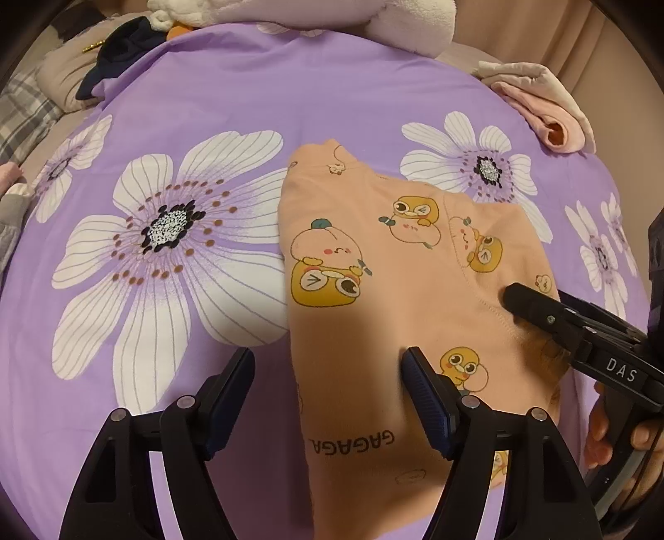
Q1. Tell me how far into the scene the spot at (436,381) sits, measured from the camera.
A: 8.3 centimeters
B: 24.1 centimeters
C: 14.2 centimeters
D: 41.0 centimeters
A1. A

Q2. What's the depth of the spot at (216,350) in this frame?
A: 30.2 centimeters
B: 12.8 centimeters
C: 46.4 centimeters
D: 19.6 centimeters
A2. B

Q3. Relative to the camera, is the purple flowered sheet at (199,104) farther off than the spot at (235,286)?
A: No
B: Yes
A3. B

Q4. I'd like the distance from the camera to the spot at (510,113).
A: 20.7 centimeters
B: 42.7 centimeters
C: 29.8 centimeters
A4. C

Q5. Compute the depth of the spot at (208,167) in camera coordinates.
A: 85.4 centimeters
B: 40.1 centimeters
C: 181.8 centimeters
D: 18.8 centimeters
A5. D

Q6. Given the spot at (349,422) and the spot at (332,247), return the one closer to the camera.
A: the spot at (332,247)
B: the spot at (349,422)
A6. B

